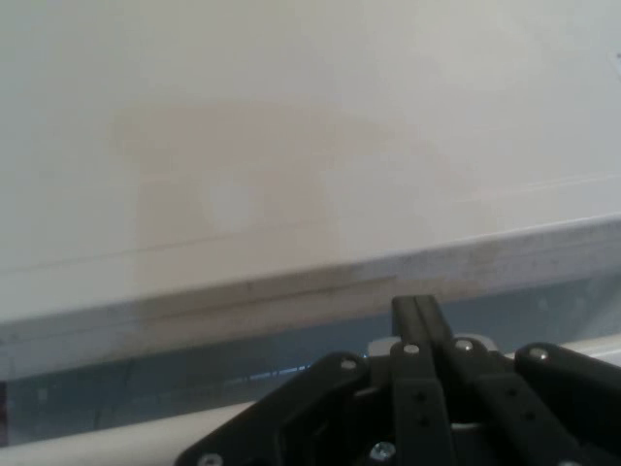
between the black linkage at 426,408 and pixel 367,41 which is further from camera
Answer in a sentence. Of the black linkage at 426,408 and pixel 367,41, the one with the larger depth is pixel 367,41.
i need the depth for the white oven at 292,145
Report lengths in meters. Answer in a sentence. The photo places the white oven at 292,145 at a depth of 0.245 metres.
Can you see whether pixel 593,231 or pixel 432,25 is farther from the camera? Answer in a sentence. When pixel 593,231 and pixel 432,25 are compared by camera distance, the farther is pixel 432,25.
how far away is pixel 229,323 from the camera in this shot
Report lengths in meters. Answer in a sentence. The distance from the camera to pixel 229,323 is 0.234 metres.
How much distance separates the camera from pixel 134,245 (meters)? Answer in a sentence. The camera's distance to pixel 134,245 comes out to 0.220 metres.
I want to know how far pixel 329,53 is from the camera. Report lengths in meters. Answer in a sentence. Relative to the camera, pixel 329,53 sits at a depth of 0.274 metres.
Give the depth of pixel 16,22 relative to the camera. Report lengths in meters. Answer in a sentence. From the lens, pixel 16,22 is about 0.285 metres away.
